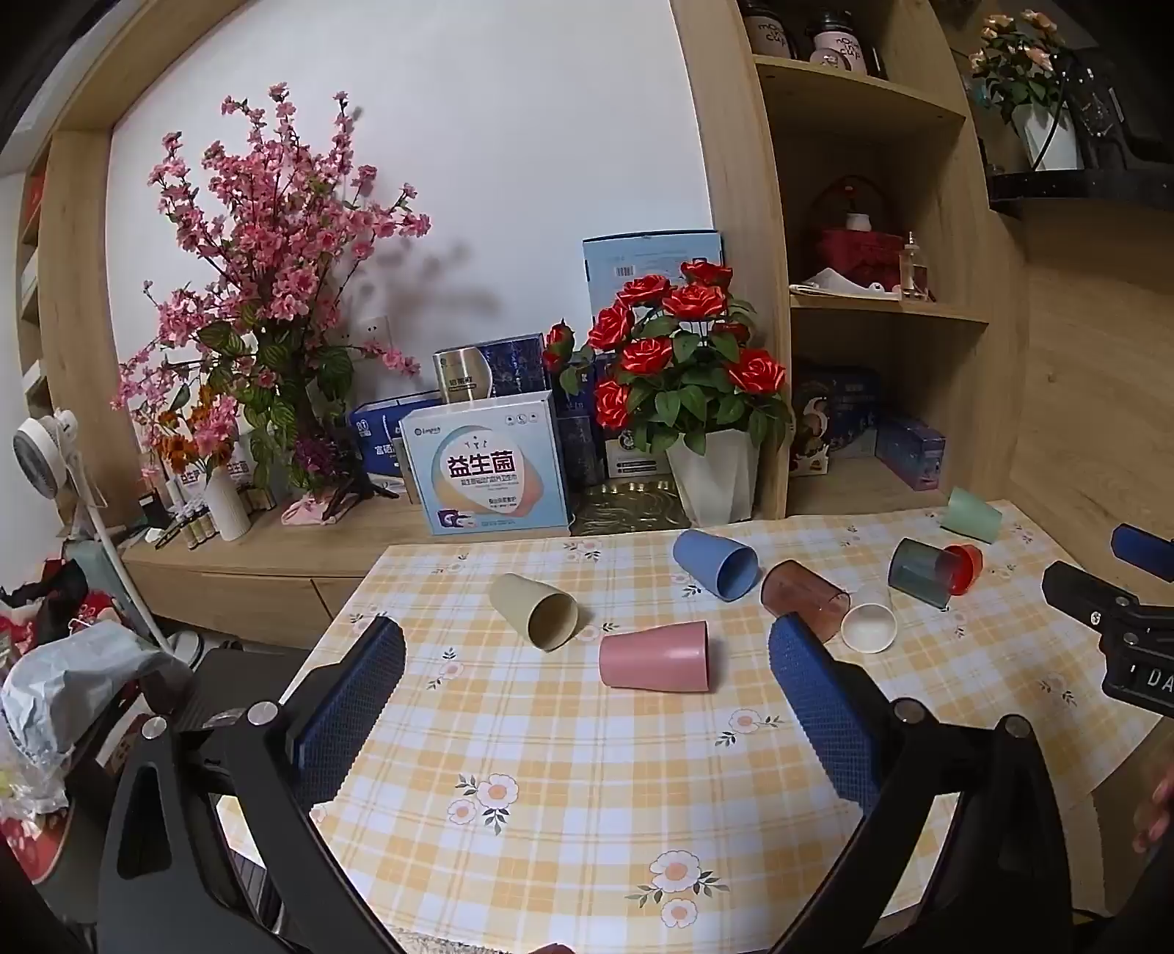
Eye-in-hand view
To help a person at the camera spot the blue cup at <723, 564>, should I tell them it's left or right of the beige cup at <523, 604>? right
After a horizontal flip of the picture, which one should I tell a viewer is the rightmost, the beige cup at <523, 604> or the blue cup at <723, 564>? the beige cup
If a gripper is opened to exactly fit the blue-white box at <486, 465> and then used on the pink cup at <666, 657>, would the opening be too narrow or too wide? too wide
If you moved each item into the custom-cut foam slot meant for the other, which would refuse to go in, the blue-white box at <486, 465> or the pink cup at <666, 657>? the blue-white box
